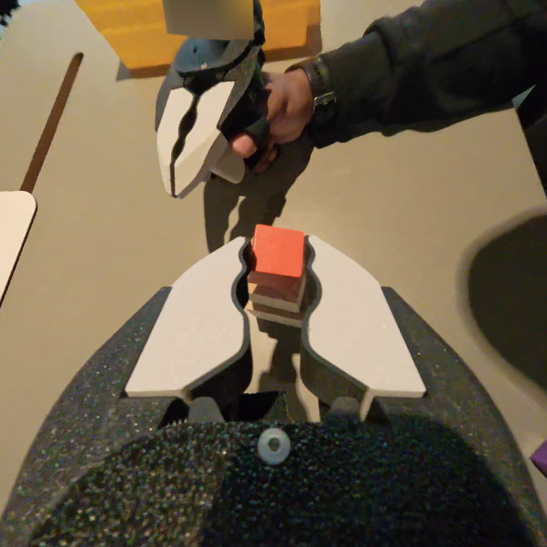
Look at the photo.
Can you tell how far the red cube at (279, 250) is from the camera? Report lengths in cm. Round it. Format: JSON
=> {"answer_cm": 12}
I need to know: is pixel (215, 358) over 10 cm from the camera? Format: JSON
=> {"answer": false}
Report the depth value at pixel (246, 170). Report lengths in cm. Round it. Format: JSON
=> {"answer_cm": 31}
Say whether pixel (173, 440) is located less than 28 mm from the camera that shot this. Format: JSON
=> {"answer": false}
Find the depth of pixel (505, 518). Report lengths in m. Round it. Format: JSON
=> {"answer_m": 0.05}
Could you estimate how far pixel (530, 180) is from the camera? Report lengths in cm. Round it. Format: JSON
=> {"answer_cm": 27}
